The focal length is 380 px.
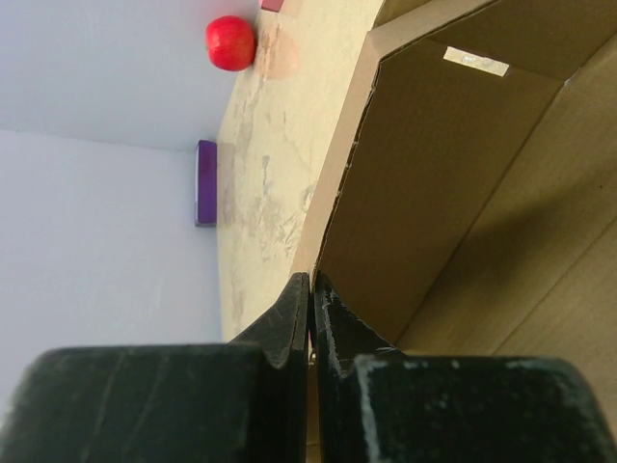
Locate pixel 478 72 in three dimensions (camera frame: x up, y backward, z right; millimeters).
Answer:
(56, -127, 55)

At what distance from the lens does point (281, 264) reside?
0.449 meters

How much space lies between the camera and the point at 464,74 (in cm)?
12.6

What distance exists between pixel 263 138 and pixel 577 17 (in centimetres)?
43.8

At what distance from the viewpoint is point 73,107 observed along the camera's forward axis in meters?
0.709

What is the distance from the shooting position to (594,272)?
0.462 feet

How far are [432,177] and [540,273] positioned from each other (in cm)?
6.3

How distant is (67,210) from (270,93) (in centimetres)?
51.7

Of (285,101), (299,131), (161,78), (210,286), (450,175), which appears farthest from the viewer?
(210,286)

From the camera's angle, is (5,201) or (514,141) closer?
(514,141)

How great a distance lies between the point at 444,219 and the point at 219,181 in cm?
70.3

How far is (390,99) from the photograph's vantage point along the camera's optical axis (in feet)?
0.394

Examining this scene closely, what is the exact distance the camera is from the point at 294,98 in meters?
0.427

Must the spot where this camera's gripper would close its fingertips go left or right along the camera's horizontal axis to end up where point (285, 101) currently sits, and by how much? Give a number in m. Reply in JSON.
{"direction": "left", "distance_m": 0.035}

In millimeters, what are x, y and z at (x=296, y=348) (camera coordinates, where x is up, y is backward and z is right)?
(-23, -78, -4)

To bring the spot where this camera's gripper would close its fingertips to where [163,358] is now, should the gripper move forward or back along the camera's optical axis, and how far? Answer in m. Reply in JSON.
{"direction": "back", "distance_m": 0.116}

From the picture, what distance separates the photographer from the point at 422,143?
13.7 centimetres

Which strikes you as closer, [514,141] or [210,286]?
[514,141]

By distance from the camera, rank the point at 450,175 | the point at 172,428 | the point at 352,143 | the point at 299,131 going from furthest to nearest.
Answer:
1. the point at 299,131
2. the point at 450,175
3. the point at 352,143
4. the point at 172,428

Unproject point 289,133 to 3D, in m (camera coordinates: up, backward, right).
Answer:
(0.120, -0.437, -0.031)

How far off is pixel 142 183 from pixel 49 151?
185mm

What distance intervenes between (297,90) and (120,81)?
0.429m

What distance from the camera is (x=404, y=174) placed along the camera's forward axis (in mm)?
142

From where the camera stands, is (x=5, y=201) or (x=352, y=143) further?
(x=5, y=201)

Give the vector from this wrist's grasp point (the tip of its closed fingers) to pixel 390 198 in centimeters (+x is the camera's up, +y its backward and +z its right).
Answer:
(3.3, 0.3, 3.0)

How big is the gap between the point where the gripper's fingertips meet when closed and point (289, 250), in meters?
0.281

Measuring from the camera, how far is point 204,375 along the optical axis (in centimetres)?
3.2
